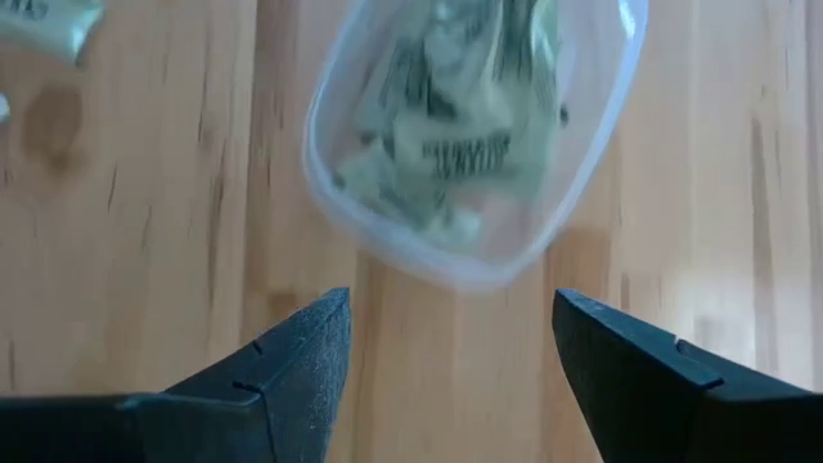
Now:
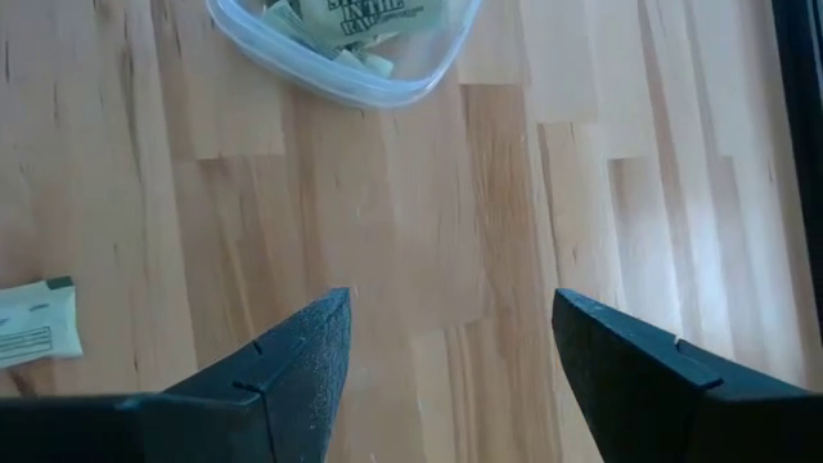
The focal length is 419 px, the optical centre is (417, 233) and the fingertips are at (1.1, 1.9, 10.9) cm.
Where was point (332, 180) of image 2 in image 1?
[397, 330]
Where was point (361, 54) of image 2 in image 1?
[448, 214]
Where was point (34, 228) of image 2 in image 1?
[102, 354]
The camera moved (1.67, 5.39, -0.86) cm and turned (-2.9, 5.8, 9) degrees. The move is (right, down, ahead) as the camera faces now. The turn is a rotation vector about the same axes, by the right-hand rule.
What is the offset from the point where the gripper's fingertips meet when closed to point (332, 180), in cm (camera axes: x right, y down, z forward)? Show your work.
Same point in image 1: (397, 330)
Lens distortion: small
With the camera's turn undone = (397, 330) rotated by (2.9, -5.8, -9) degrees = (369, 314)
Shift in y = 314 - 180 = 134 px
Pixels from centre = 314 - 233 = 81 px
Depth = (focal length * move down - pixels from centre * move ahead) / shift = (419 * 5.39 - 81 * (-0.86)) / 134 = (2258.41 - (-69.66)) / 134 = 2328.07 / 134 = 17.4 cm
Right of the camera = (x - centre x) * depth / focal length = (332 - 417) * 17.4 / 419 = -3.5 cm
Down from the camera = (y - centre y) * depth / focal length = (180 - 233) * 17.4 / 419 = -2.2 cm
From the fingertips = (right, down, depth) - fingertips = (-3.5, -2.2, 17.4) - (1.1, 1.9, 10.9) = (-4.6, -4.1, 6.5) cm
If I closed now, would that point be between the fingertips? no
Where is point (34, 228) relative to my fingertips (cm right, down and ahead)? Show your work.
Same point in image 1: (102, 354)
Lens distortion: small
With the camera's turn undone = (102, 354) rotated by (2.9, -5.8, -9) degrees = (60, 395)
Shift in y = 395 - 228 = 167 px
Pixels from centre = 395 - 233 = 162 px
Depth = (focal length * move down - pixels from centre * move ahead) / shift = (419 * 5.39 - 162 * (-0.86)) / 167 = (2258.41 - (-139.32)) / 167 = 2397.73 / 167 = 14.4 cm
Right of the camera ~ -13.4 cm
Down from the camera ~ -0.2 cm
From the fingertips = (right, down, depth) - fingertips = (-13.4, -0.2, 14.4) - (1.1, 1.9, 10.9) = (-14.5, -2.1, 3.5) cm
If I closed now, would that point be between the fingertips? no
